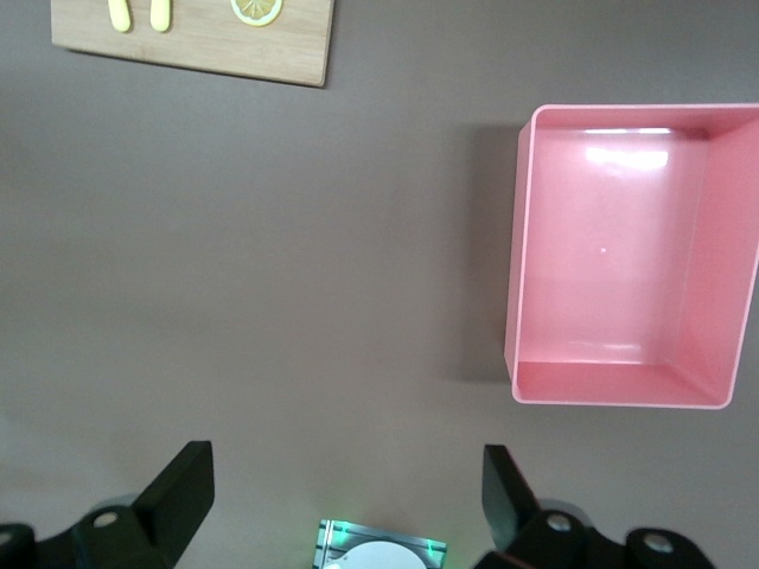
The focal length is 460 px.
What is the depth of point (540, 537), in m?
0.099
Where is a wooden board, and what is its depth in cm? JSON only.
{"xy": [206, 38], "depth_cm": 54.0}
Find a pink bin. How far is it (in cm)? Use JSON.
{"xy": [636, 242], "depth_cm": 56.7}
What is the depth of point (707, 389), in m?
0.528
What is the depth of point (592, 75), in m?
0.530
